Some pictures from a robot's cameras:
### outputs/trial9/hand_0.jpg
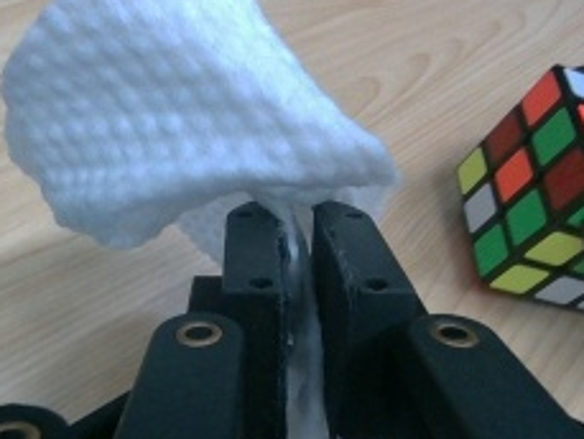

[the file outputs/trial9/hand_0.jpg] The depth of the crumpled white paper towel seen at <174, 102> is four inches.
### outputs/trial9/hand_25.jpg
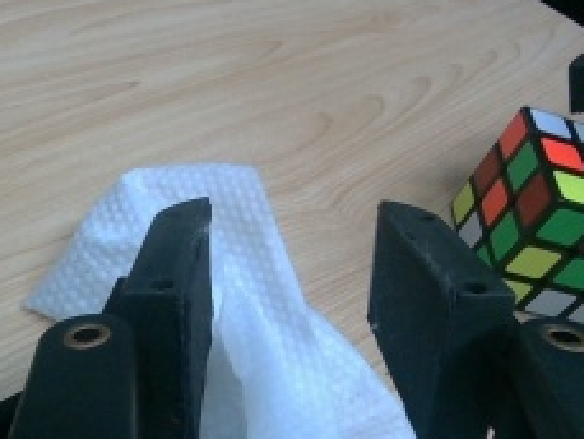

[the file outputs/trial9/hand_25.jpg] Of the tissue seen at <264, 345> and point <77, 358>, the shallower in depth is point <77, 358>.
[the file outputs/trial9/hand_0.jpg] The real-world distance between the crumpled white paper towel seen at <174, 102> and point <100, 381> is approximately four inches.
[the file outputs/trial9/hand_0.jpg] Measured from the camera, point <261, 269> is three inches away.
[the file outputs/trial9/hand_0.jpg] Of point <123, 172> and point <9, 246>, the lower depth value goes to point <123, 172>.
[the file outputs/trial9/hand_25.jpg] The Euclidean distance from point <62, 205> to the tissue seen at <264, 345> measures four inches.
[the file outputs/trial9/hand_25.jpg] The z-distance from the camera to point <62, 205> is eight inches.
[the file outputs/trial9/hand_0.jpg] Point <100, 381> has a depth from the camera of six inches.
